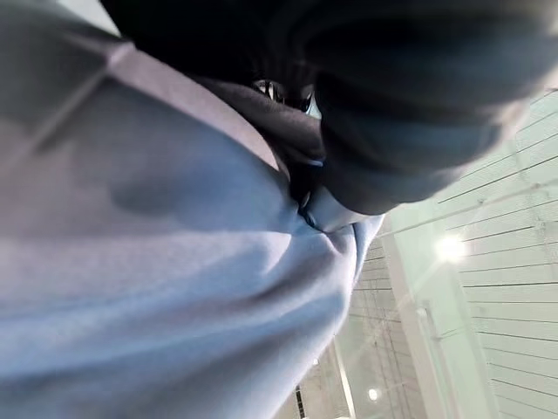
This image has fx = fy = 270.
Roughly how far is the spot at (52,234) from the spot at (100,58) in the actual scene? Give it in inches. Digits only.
1.8
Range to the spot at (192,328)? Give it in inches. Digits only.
2.7
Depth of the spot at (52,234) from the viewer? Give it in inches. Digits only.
2.4
